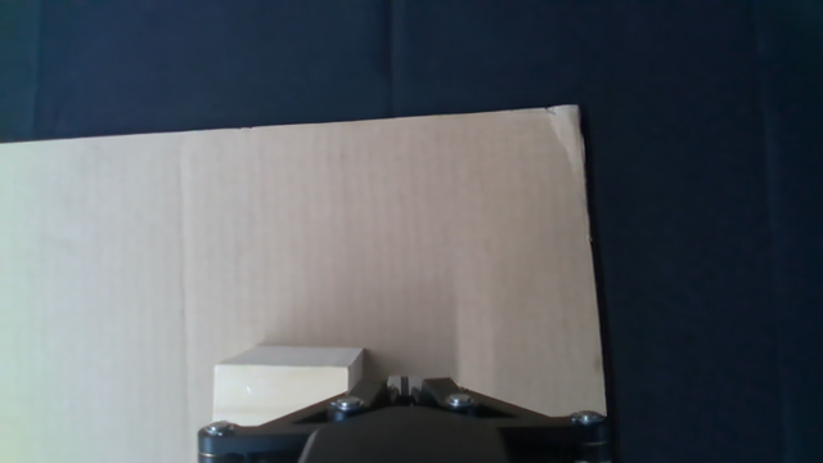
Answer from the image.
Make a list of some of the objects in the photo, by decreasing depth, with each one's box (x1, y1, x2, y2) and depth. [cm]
- brown cardboard sheet: [0, 107, 604, 462]; 32.3 cm
- wooden block: [212, 346, 364, 426]; 25.9 cm

